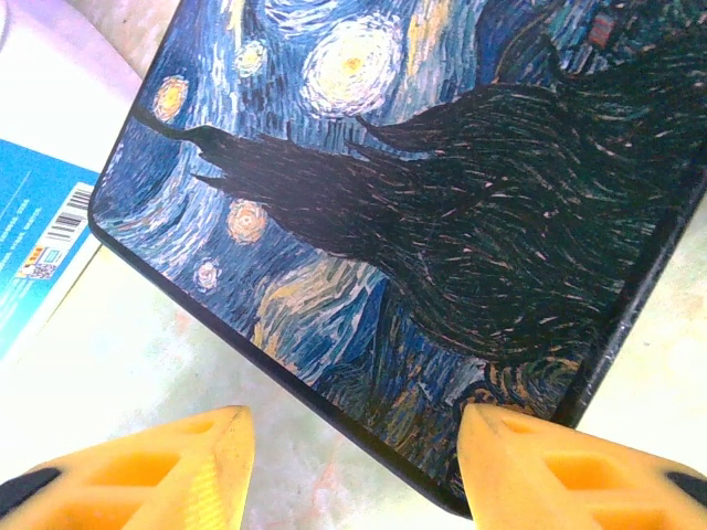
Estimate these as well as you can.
1. Taking depth into account, what's the distance between the painted lid at (442, 220) and the spot at (38, 463) in cm?
32.5 cm.
2. Say the depth of the spot at (301, 319). Answer in cm.
12.2 cm.
3. Tell me: the painted lid at (442, 220) or the spot at (180, 38), which is nearer the camera?
The painted lid at (442, 220).
4. Camera distance of the spot at (38, 463) in cm?
28.5 cm.
